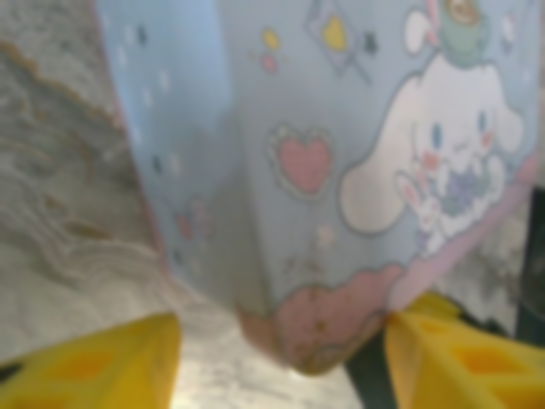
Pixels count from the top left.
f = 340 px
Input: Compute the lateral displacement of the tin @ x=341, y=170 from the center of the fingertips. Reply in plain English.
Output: 1.2 cm to the right, approximately.
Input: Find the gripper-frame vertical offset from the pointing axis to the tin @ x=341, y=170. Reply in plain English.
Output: Should be 4.7 cm up.
